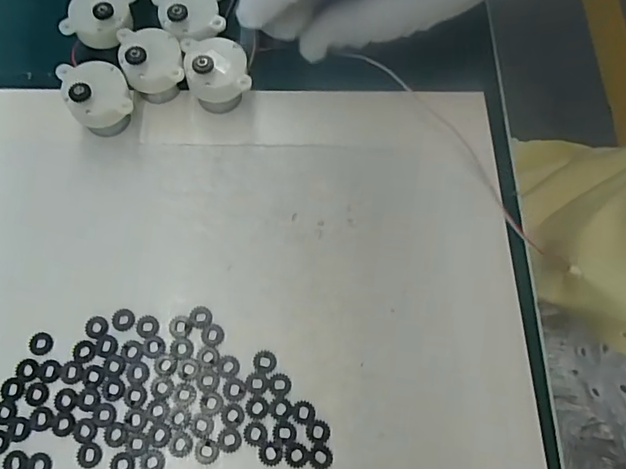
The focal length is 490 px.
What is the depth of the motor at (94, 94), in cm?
25.7
